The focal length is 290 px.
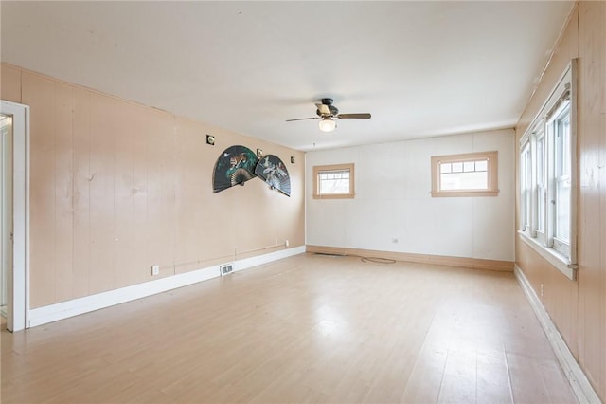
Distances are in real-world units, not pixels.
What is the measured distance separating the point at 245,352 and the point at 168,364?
0.61m

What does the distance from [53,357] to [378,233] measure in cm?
577

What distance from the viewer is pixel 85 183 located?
346 centimetres

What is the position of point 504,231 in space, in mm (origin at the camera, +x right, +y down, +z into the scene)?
(3729, 553, 5406)

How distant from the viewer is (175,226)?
4484 mm

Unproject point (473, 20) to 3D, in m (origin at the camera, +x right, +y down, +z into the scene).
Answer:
(1.29, -1.37, 2.21)

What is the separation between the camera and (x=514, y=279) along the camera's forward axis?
189 inches

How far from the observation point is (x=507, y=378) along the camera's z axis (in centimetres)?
211

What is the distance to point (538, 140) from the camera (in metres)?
3.52

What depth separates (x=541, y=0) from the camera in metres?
2.00

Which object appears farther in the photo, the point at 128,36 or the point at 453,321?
the point at 453,321

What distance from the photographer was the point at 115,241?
12.2 feet

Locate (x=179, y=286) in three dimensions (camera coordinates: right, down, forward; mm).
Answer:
(-1893, 1298, 4469)

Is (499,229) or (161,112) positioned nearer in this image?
(161,112)

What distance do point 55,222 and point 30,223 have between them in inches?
8.3

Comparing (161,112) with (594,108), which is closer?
(594,108)

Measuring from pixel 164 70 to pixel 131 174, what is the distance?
5.23 feet

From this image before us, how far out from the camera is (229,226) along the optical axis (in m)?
5.43

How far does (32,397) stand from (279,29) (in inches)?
123

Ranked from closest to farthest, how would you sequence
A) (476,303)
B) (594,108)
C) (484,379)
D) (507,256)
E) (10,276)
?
1. (594,108)
2. (484,379)
3. (10,276)
4. (476,303)
5. (507,256)

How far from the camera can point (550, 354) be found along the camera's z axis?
8.00ft

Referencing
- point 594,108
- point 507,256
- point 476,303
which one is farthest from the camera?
point 507,256

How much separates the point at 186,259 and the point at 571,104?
4.83 meters
